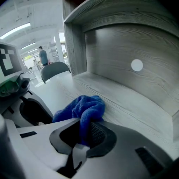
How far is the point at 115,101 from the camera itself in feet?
0.58

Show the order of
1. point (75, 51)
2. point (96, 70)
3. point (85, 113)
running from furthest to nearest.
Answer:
point (96, 70) → point (75, 51) → point (85, 113)

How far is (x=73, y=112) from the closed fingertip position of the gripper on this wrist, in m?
0.02

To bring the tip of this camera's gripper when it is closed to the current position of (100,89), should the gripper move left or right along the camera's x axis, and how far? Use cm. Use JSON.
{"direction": "right", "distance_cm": 6.6}

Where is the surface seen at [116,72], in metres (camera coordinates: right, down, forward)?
(0.141, -0.089, 0.255)

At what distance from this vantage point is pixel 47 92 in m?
0.22

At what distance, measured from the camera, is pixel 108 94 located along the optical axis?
205 mm

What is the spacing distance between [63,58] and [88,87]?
3942 mm

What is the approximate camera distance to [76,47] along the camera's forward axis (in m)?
0.26

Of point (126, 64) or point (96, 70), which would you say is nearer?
point (126, 64)

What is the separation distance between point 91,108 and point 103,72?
0.27m

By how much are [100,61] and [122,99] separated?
0.789ft

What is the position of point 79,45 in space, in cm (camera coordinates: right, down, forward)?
(-5.5, -27.6, 27.2)

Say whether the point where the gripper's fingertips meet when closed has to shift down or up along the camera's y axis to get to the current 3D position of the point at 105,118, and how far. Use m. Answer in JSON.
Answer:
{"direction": "down", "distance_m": 0.025}

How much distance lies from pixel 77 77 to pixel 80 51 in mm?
174

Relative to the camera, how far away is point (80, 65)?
344 mm

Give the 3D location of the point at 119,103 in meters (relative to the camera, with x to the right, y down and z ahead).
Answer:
(0.104, 0.049, 0.168)

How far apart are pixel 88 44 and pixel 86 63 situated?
13.1 centimetres

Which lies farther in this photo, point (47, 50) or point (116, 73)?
point (47, 50)

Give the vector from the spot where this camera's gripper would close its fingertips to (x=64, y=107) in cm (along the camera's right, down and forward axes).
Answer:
(-6.5, 0.5, 5.6)

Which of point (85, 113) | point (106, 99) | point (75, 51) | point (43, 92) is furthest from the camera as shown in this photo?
point (75, 51)

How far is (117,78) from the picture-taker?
26.6 cm

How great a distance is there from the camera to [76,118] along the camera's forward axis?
0.10 m

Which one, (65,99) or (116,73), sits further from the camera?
(116,73)

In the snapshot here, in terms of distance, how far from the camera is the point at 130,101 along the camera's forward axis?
0.564 feet

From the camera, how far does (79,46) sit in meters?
0.27

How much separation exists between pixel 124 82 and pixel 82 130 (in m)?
0.28
